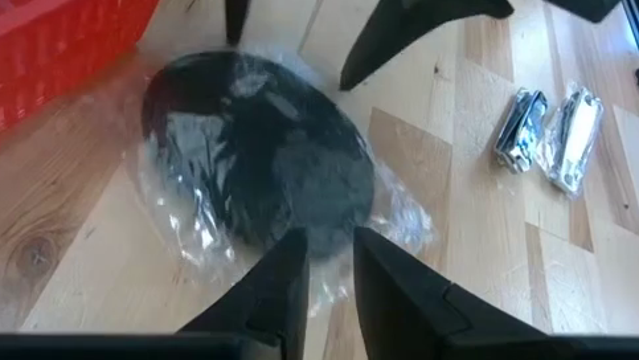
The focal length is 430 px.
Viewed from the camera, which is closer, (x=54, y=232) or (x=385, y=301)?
(x=385, y=301)

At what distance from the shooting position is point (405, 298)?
7.1cm

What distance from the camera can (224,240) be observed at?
0.477 ft

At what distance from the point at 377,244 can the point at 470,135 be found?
0.155 m

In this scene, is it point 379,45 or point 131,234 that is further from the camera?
point 379,45

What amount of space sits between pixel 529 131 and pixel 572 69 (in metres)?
0.116

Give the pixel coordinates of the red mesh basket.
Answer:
[16,53]

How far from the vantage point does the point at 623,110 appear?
313mm

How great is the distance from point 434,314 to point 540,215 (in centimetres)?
18.3

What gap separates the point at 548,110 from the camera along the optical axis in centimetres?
27.2

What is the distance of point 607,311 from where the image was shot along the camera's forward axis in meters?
0.209

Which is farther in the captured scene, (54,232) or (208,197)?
(208,197)

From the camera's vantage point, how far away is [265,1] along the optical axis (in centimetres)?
21.4

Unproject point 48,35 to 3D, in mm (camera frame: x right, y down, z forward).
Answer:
(-71, -38, 106)

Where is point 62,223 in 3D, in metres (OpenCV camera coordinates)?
(-0.080, 0.013, 0.129)

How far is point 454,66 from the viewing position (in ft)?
0.836

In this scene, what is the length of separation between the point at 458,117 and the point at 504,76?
0.213 ft

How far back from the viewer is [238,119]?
164mm
